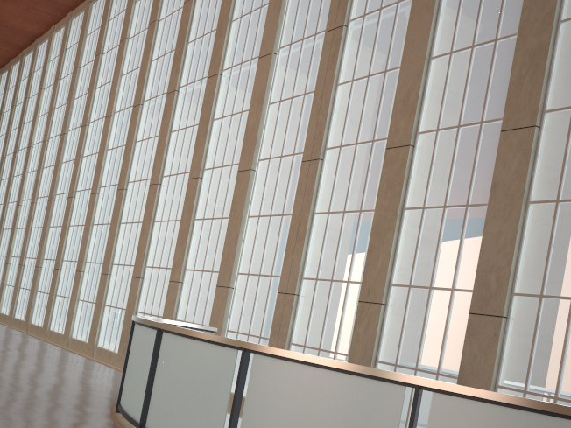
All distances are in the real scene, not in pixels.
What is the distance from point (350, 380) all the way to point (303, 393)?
0.64 metres

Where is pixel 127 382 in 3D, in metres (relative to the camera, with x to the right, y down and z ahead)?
(-2.66, 2.84, 12.72)

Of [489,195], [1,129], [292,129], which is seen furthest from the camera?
[1,129]

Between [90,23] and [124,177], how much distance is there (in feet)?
42.5

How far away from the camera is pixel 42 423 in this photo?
11.0 meters

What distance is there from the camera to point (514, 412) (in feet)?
24.6

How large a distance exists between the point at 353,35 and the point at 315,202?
433 cm

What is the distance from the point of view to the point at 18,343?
24714mm

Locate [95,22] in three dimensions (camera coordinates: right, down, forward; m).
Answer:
(-9.67, -9.67, 39.91)

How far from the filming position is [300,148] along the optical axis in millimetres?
21144

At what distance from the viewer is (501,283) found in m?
14.2

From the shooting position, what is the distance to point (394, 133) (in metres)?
17.8

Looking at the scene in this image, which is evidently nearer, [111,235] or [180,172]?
[180,172]

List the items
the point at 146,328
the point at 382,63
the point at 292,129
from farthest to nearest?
the point at 292,129
the point at 382,63
the point at 146,328

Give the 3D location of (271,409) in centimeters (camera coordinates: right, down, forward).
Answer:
(-16, 228, 891)

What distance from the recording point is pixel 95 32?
3954cm

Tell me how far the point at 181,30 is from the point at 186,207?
7.62 m

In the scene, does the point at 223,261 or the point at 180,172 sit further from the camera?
the point at 180,172

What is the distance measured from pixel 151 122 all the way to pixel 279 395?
75.1 ft

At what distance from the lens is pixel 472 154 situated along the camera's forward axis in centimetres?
1586

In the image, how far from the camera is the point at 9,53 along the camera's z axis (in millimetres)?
53635

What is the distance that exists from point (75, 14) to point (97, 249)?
16556 millimetres
